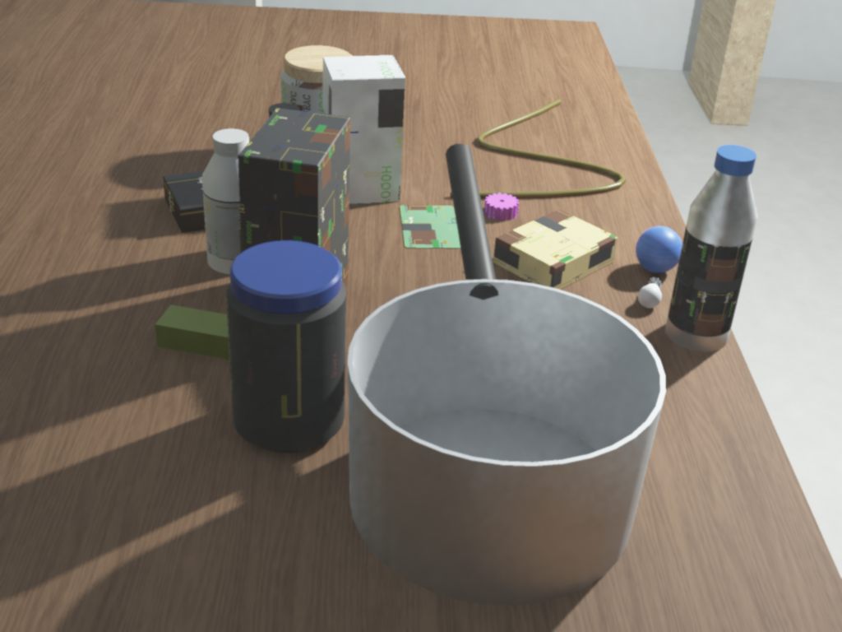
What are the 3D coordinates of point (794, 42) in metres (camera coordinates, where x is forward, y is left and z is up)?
(3.865, -1.302, 0.953)

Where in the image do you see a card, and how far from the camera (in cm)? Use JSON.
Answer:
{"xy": [429, 227], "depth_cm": 108.4}

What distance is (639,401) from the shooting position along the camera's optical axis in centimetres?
74.0

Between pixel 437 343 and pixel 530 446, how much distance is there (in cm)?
10.1

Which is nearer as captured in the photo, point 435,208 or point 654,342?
point 654,342

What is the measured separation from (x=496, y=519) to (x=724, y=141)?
9.886 feet

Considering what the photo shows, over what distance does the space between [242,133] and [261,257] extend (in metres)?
0.23

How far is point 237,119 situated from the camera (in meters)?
1.28

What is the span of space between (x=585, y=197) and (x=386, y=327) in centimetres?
46.6

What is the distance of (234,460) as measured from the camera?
2.569 feet

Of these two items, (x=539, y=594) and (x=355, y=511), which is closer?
(x=539, y=594)

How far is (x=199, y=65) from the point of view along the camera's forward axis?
1420mm

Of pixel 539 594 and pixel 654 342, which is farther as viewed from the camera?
pixel 654 342

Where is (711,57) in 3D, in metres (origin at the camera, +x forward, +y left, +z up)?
(3.564, -0.934, 0.831)

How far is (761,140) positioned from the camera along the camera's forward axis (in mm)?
3461

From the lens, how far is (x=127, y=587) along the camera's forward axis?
2.231 feet

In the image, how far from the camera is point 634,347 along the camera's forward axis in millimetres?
740

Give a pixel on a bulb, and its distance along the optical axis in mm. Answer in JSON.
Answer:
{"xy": [650, 294], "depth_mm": 968}

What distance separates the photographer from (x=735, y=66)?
135.44 inches
